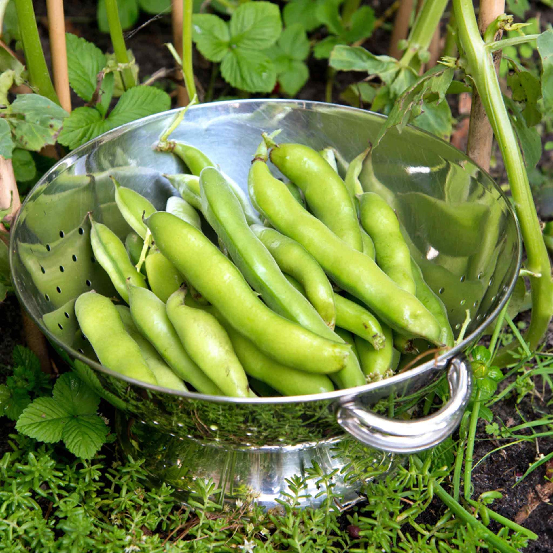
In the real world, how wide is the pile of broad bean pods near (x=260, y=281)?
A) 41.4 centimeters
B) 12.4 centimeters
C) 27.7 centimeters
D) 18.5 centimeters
D
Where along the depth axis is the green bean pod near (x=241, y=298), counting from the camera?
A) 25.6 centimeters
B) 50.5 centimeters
B
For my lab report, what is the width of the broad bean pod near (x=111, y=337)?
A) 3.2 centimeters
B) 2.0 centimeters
B
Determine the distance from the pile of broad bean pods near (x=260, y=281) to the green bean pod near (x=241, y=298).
1.7 centimeters
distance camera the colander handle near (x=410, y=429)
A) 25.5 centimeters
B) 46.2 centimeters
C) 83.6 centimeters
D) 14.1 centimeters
B
